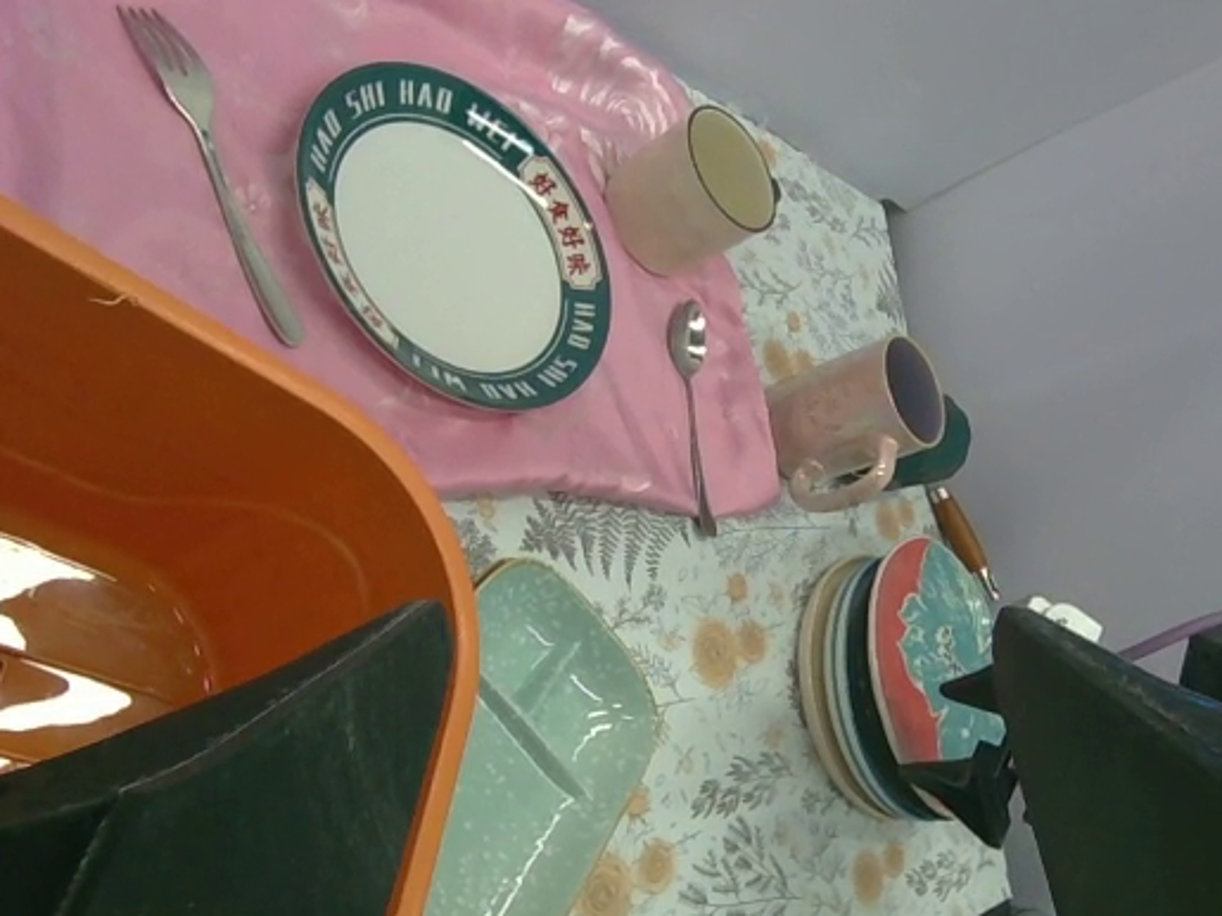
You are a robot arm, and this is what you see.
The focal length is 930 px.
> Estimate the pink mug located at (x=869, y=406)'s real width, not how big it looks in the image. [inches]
The pink mug located at (x=869, y=406): about 5.3 in.
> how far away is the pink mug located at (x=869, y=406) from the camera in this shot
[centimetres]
That's 65.1 cm.
